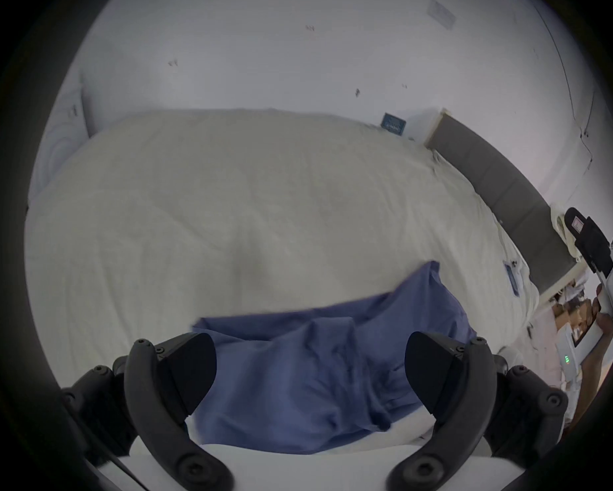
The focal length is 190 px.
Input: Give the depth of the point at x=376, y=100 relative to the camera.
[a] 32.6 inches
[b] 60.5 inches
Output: [a]
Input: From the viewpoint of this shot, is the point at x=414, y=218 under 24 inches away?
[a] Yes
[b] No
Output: [a]
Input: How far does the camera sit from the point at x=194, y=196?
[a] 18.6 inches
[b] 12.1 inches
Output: [b]
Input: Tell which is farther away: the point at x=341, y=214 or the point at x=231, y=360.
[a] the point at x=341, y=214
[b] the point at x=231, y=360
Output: [a]
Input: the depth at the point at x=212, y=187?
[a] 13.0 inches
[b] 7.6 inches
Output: [a]
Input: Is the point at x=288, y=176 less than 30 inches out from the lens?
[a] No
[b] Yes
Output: [b]
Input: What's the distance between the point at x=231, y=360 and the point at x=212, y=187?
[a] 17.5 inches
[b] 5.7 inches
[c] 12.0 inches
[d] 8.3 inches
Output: [c]
